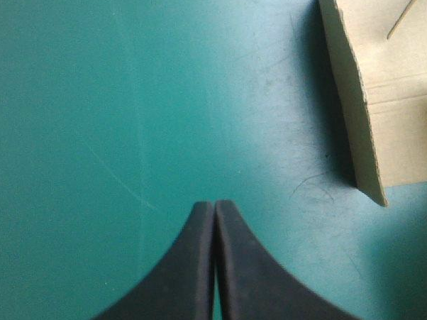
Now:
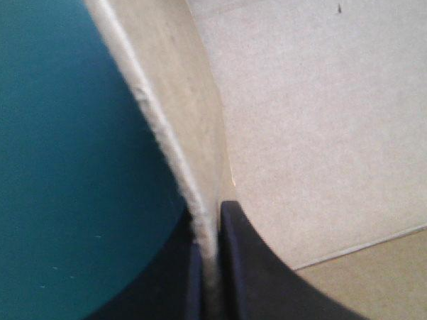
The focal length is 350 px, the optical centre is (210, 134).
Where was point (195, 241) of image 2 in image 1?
on the gripper
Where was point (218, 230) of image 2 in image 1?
on the gripper
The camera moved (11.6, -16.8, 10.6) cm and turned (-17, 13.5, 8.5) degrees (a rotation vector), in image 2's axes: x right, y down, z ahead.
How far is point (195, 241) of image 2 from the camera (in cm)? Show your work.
Match in image 1: it moves with the camera, so can't triangulate
Estimated depth ≈ 8.9 cm
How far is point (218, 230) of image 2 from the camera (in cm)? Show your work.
Match in image 1: it moves with the camera, so can't triangulate
Estimated depth ≈ 10.0 cm
